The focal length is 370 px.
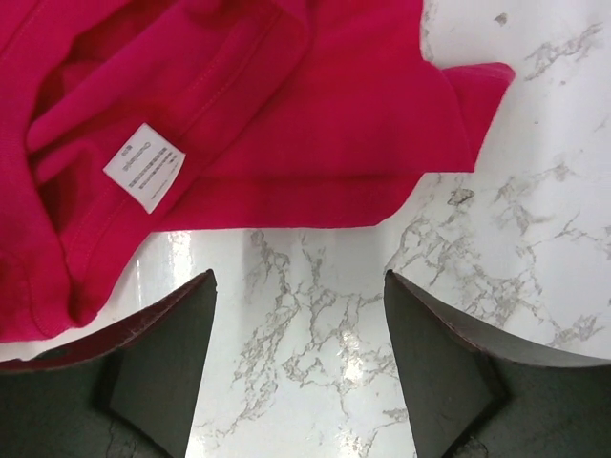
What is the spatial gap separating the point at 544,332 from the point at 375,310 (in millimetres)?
90

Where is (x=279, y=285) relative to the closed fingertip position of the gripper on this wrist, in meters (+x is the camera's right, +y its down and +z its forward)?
(-0.010, 0.007, 0.037)

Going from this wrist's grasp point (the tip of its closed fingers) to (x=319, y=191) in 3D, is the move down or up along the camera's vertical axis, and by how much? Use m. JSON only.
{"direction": "up", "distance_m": 0.038}

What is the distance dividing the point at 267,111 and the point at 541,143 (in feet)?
0.429

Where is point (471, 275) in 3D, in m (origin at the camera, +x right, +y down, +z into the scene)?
(0.084, 0.023, 0.187)

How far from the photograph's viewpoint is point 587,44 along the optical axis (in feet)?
0.558

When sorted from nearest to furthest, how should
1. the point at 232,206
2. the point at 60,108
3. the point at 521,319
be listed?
1. the point at 60,108
2. the point at 232,206
3. the point at 521,319

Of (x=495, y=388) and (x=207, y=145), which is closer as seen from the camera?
(x=495, y=388)

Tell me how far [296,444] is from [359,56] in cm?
19.7

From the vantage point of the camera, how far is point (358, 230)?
18.2 cm

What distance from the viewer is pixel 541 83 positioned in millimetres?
173

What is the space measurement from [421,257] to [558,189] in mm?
74

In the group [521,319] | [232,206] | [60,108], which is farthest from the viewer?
[521,319]

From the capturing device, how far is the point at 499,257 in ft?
0.608

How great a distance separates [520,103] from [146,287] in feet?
0.660

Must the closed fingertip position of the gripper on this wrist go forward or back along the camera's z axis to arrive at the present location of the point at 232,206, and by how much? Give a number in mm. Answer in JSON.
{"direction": "forward", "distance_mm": 20}

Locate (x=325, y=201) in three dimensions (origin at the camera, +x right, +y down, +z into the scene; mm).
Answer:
(10, -13, 169)

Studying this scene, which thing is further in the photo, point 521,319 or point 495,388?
point 521,319

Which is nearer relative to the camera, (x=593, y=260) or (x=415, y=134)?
(x=415, y=134)

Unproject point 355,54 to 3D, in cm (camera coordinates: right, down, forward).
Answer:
(2.2, -7.6, 16.1)

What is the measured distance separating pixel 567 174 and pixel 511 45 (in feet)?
0.220

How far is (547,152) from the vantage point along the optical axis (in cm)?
17.7

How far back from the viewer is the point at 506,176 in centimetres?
17.9

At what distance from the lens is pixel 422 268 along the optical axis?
0.186 m

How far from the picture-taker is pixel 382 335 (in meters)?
0.191

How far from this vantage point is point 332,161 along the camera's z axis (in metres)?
0.160

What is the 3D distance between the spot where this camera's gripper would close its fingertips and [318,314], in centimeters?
4.6
